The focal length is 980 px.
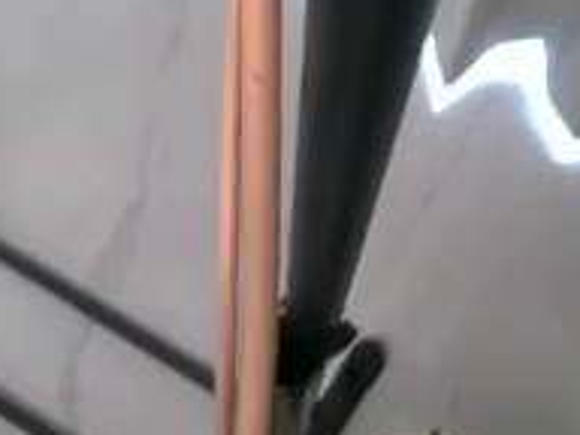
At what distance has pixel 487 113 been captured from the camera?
1.190 metres

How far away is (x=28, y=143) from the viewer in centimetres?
116.5

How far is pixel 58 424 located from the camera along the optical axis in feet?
3.461

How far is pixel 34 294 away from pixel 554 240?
1.962 ft

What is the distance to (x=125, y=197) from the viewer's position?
1.147 m

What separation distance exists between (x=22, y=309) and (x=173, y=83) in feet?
1.079

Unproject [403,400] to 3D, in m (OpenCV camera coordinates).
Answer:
(0.122, 0.201, 1.079)

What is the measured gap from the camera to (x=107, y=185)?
1.150 m

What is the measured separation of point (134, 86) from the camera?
1.193m

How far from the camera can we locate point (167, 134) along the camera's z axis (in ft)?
3.849

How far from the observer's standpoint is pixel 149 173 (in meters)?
1.157

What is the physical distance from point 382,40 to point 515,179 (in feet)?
3.262

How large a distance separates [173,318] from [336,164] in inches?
34.19

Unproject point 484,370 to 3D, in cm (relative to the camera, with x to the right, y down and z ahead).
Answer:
(21.3, 16.9, 109.3)

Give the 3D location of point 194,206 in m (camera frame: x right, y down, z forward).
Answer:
(-0.114, -0.012, 1.145)

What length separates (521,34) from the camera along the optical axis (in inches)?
44.36
